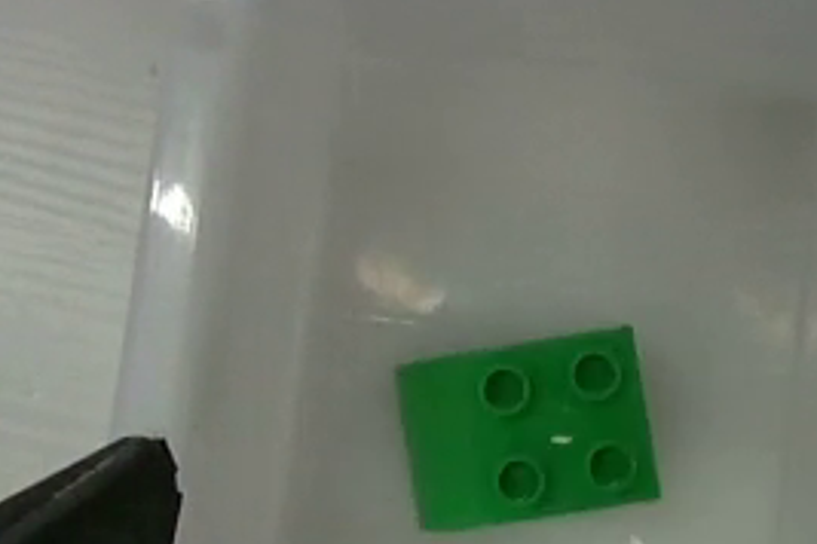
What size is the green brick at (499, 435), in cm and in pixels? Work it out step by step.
True size ≈ 4.5 cm
Endpoints: (407, 451), (645, 411)
Apparent size = √((645 − 407)² + (451 − 411)²) = 241 px
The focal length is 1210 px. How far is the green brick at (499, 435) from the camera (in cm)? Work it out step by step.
Distance from the camera = focal length × true size / apparent size = 1210 × 4.5 / 241 = 22.6 cm
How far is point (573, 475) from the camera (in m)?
0.215
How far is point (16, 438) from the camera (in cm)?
23.6
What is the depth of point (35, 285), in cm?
23.9
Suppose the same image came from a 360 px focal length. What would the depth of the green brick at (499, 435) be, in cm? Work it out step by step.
Distance from the camera = focal length × true size / apparent size = 360 × 4.5 / 241 = 6.7 cm
